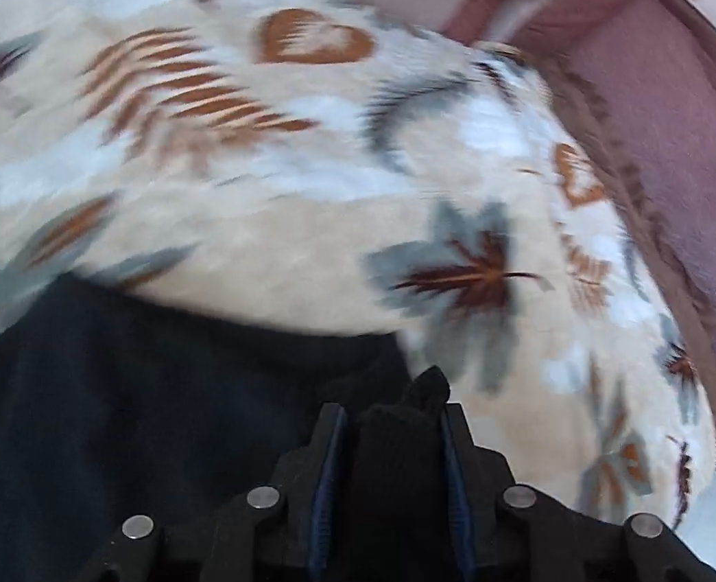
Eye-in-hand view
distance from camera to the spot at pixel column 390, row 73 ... 0.372 m
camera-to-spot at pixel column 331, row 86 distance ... 0.316 m
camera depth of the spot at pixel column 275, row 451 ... 0.155 m
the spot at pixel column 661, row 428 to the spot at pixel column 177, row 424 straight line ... 0.406 m
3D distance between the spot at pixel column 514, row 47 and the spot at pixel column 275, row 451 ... 0.727 m
